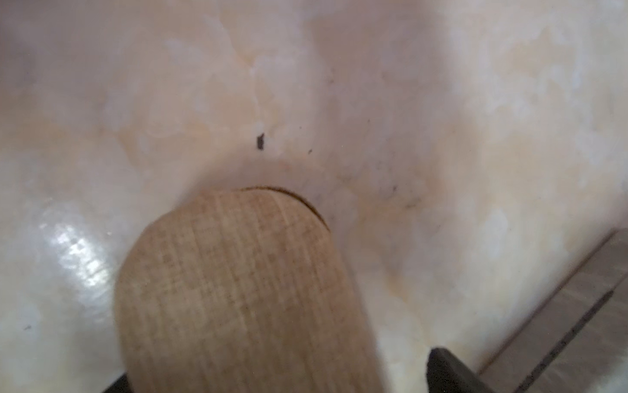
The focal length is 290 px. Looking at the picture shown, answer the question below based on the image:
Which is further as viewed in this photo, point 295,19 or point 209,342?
point 295,19

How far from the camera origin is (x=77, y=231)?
8.0cm

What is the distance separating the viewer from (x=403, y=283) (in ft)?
0.39

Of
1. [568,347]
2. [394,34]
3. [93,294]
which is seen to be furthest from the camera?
[568,347]

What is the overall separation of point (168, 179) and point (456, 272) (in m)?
0.12

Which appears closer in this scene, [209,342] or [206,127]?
[209,342]

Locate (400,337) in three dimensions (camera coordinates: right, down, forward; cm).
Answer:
(3.5, 5.4, 12.1)

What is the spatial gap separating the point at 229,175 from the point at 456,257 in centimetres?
9.7

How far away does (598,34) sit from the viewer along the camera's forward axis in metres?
0.14

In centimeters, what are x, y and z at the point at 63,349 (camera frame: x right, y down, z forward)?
(-7.6, 4.3, 8.2)

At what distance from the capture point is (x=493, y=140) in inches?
4.91

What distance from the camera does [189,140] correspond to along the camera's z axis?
88 mm

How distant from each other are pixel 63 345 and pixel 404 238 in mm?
119

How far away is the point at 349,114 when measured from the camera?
10.4cm

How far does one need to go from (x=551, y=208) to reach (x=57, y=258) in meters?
0.19

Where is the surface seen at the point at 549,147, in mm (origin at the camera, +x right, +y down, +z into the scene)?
(102, -20, 135)

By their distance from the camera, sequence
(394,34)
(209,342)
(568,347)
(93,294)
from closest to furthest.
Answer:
(209,342) → (93,294) → (394,34) → (568,347)

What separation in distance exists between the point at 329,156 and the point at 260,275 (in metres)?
0.05

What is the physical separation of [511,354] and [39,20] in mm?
207

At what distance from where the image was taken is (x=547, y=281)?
0.475 feet

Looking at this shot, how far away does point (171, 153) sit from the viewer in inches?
3.41

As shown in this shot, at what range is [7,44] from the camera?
0.07 metres
